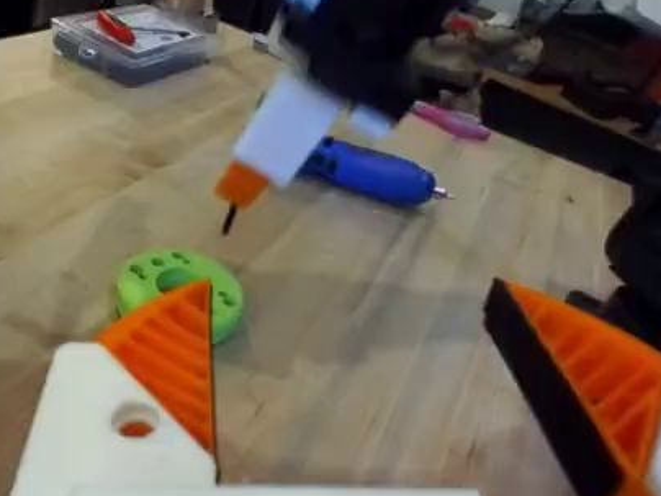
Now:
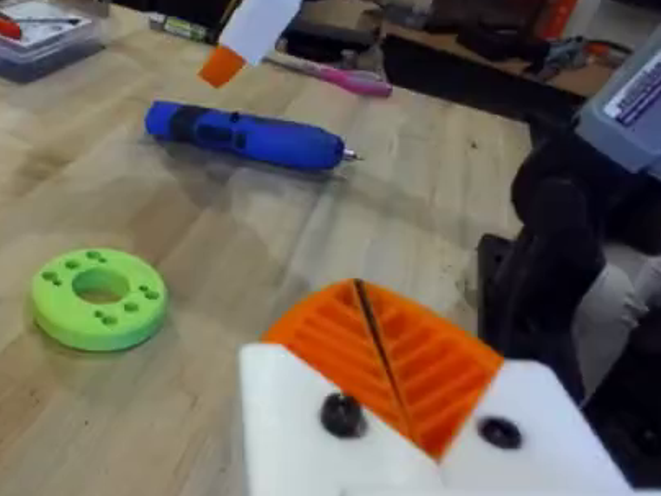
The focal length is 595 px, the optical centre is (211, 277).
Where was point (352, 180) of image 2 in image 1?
[439, 218]
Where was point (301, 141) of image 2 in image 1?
[393, 173]
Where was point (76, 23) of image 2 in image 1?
[184, 36]
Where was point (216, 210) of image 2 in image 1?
[299, 230]
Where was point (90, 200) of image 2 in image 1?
[180, 204]
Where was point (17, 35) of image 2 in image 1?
[130, 41]
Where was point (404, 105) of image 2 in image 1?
[501, 151]
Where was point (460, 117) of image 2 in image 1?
[559, 169]
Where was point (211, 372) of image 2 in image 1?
[278, 384]
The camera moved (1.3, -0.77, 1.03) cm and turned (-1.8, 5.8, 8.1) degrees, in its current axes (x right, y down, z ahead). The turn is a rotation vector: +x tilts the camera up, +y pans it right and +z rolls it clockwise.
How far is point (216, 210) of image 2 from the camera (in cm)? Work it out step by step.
In image 1: (299, 230)
Lens distortion: small
With the camera's turn undone = (299, 230) rotated by (1.8, -5.8, -8.1) degrees = (230, 204)
Disparity in x = 230 - 216 = 14 px
Pixels from centre = 230 - 211 = 19 px
Depth = (focal length * move right - pixels from centre * move ahead) / disparity = (595 * 1.3 - 19 * 1.03) / 14 = (773.5 - 19.57) / 14 = 753.93 / 14 = 53.9 cm
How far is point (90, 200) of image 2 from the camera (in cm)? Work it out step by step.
In image 1: (180, 204)
Lens distortion: small
With the camera's turn undone = (180, 204) rotated by (1.8, -5.8, -8.1) degrees = (107, 194)
Disparity in x = 107 - 90 = 17 px
Pixels from centre = 107 - 211 = -104 px
Depth = (focal length * move right - pixels from centre * move ahead) / disparity = (595 * 1.3 - (-104) * 1.03) / 17 = (773.5 - (-107.12)) / 17 = 880.62 / 17 = 51.8 cm
